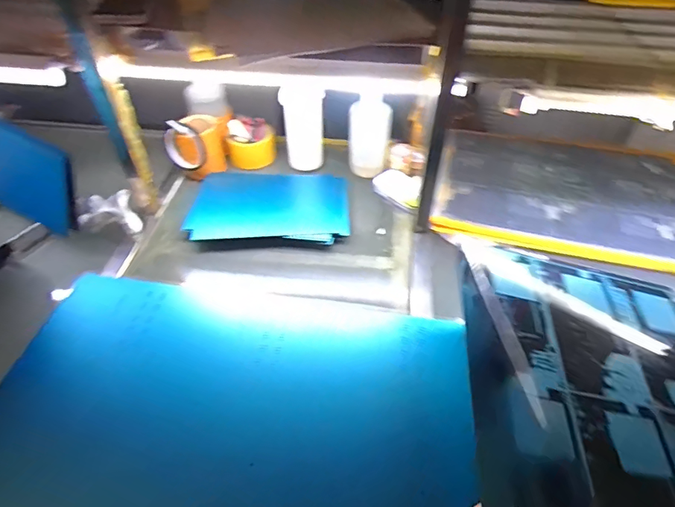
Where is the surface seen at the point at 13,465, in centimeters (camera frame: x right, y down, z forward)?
(-37.3, 24.3, 52.3)

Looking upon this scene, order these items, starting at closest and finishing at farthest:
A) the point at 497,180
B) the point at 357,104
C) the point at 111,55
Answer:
the point at 111,55, the point at 357,104, the point at 497,180

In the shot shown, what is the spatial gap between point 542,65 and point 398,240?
33.9 centimetres

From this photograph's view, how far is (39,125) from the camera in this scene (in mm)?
848

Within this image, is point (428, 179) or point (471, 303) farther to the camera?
point (428, 179)

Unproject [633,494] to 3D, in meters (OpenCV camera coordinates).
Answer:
(0.301, 0.245, 0.455)

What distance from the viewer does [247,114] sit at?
2.952 ft

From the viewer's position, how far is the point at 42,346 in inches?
22.56

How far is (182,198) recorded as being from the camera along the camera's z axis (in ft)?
2.662

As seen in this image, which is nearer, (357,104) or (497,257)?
(497,257)

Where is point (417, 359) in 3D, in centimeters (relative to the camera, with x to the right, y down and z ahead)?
(11.2, 14.7, 62.5)

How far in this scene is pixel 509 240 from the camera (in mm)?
755

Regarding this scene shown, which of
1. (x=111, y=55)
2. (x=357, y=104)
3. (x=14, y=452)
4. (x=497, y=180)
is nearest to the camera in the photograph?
(x=14, y=452)

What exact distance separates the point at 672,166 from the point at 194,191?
3.209 feet

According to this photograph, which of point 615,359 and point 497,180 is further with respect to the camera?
point 497,180

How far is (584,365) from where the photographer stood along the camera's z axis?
21.49 inches

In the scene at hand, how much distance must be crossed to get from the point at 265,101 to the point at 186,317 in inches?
18.98

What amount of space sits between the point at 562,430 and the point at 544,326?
0.434 feet

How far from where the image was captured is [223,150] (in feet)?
2.885

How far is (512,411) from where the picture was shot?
0.482m

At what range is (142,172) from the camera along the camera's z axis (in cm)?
75.7

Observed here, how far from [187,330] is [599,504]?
527 millimetres

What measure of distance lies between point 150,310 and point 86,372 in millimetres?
112
